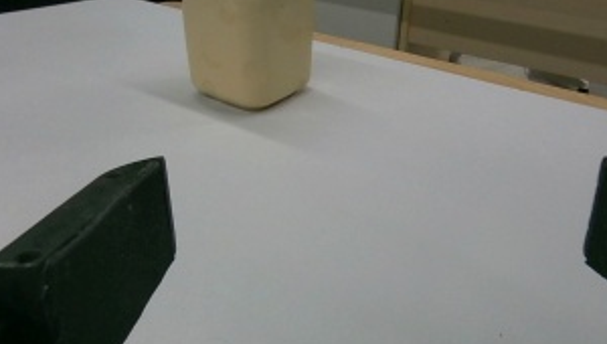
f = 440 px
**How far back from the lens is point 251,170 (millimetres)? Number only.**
278

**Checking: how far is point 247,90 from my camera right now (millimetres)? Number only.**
332

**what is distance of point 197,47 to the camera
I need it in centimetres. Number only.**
34.1

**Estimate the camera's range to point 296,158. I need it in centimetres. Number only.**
29.1

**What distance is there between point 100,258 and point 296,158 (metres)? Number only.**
0.223

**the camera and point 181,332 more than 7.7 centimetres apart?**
Yes

